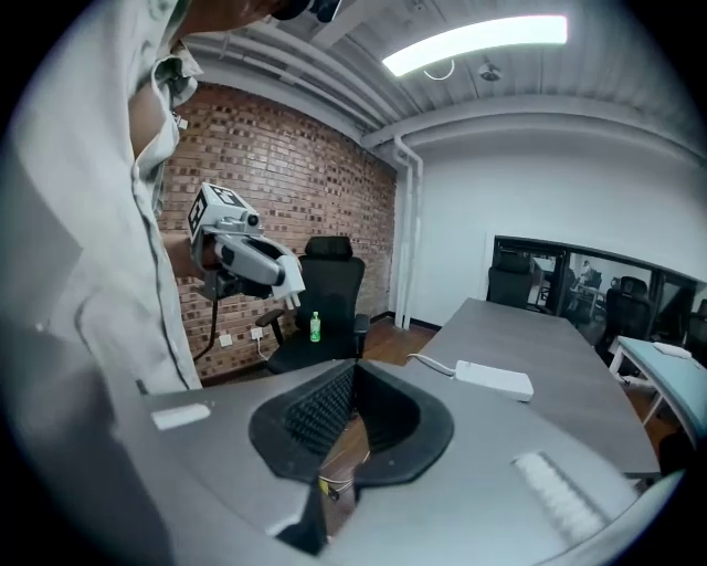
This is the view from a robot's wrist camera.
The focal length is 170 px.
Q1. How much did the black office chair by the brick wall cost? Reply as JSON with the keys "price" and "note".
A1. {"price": null, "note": "The photo can't show what the chair cost."}

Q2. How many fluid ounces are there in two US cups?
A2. 16 fluid ounces

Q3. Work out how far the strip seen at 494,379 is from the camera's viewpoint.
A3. About 1.0 ft

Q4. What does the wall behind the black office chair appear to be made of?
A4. It appears to be made of reddish-brown bricks.

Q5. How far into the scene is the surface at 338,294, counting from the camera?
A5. About 3.6 ft

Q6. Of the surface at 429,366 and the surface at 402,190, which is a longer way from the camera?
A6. The surface at 402,190

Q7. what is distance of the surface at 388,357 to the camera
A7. About 5.2 ft

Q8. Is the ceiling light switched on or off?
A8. Switched on

